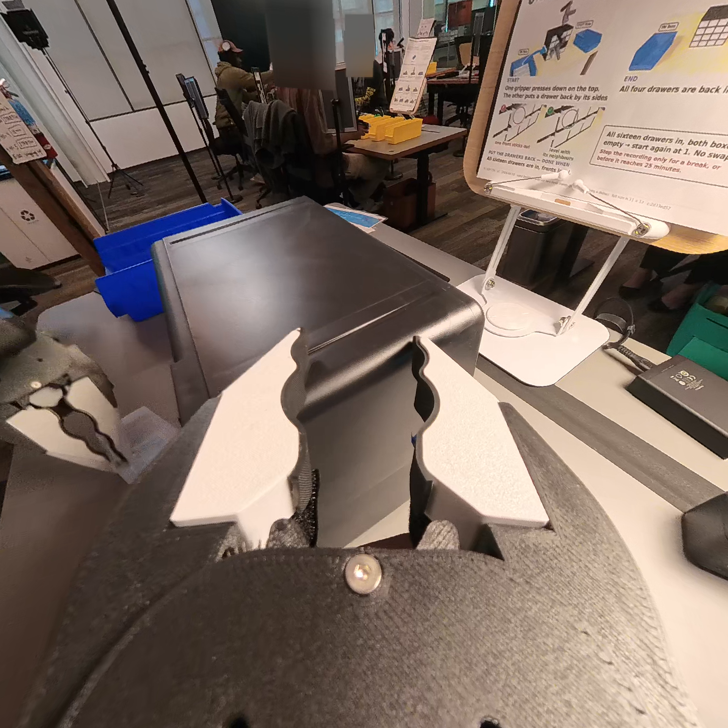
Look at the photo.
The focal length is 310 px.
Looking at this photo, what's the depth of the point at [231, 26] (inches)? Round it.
Approximately 172 in.
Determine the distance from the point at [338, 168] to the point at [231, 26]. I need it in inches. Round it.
Around 174 in, point to point.
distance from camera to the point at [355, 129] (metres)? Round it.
1.87 m.
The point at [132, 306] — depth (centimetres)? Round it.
I'd estimate 56 cm.
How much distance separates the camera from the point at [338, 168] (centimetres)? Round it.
I'd estimate 217 cm.
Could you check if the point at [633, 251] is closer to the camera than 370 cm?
yep
